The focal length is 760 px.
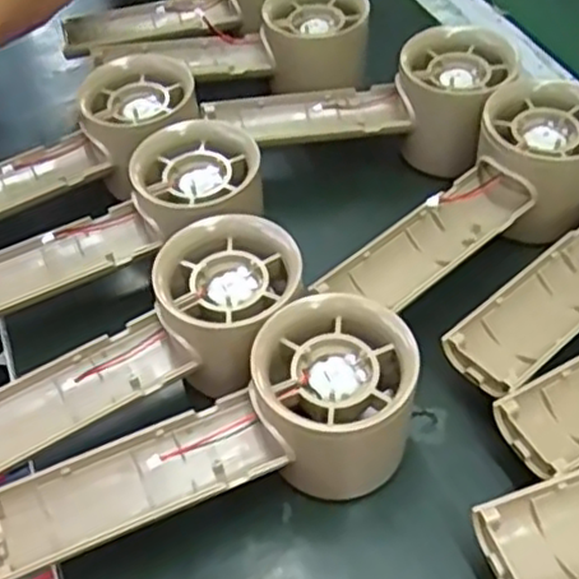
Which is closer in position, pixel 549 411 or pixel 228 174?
pixel 549 411

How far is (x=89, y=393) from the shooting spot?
0.981 feet

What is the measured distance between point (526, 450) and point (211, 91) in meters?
0.257

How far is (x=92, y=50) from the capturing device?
1.445ft

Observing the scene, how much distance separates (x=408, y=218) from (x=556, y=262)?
65mm

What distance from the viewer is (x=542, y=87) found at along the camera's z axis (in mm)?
348

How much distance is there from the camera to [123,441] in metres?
0.272

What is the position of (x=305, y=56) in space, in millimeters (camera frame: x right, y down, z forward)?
(8, -124, 403)

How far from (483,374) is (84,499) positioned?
15.5 centimetres

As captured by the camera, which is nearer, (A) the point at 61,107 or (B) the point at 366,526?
(B) the point at 366,526

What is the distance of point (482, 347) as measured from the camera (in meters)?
0.298

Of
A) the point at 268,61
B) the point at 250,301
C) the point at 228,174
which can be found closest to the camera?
the point at 250,301

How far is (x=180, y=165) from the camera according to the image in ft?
1.128

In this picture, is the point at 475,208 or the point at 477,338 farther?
the point at 475,208

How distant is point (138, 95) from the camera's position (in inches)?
14.94

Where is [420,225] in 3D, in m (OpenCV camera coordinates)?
(0.058, -0.029, 0.339)

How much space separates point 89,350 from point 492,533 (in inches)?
6.43

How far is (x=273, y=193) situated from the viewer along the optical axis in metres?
0.433

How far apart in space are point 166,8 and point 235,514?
0.310 meters

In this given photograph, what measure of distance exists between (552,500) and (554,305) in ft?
0.297

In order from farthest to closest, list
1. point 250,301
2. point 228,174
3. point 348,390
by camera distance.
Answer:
1. point 228,174
2. point 250,301
3. point 348,390

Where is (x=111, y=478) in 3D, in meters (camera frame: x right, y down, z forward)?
(-0.063, 0.067, 0.270)

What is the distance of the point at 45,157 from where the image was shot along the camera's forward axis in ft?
1.232
